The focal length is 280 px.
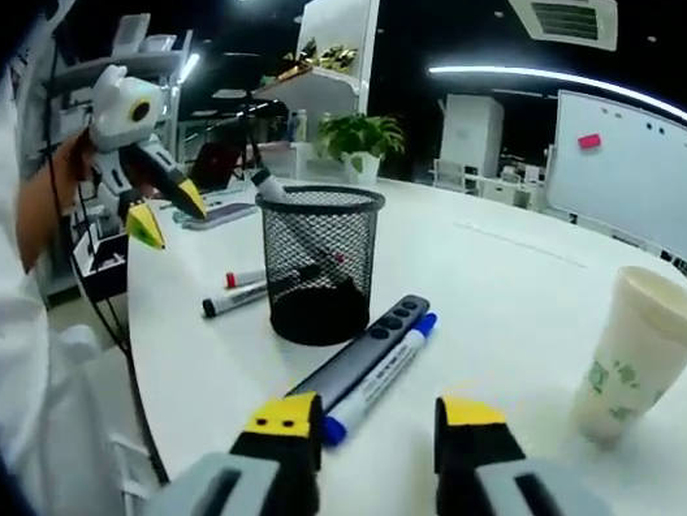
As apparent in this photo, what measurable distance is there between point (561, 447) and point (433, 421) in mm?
81

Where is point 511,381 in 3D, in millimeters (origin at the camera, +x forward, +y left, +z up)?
(145, -111, -84)

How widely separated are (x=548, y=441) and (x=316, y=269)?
0.175 m

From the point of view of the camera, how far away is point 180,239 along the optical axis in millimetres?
403

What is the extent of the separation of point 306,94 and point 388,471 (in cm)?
170.8

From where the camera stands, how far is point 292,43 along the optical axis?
320.9 centimetres

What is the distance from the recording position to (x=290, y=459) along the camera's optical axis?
64mm

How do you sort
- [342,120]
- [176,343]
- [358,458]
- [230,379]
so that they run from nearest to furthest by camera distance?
[358,458] < [230,379] < [176,343] < [342,120]

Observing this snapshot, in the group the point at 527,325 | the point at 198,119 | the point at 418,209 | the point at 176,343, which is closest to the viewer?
the point at 176,343

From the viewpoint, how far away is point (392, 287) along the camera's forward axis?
0.274 m

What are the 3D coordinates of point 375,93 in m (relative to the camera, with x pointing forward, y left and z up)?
(4.369, -0.487, 3.036)

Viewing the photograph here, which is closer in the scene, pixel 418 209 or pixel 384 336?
pixel 384 336

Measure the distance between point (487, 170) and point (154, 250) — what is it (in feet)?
19.909

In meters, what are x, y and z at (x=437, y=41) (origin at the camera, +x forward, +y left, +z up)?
(2.716, -1.150, 3.006)

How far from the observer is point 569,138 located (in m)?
0.841

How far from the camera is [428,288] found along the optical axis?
272mm

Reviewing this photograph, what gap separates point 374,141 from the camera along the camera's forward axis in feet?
3.268

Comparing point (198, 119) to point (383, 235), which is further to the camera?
point (198, 119)

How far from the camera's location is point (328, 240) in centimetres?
15.9

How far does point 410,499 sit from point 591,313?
11.52 inches

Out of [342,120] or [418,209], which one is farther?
[342,120]

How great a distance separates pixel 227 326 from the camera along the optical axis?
0.659 ft

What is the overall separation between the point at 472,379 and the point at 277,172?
4.214ft
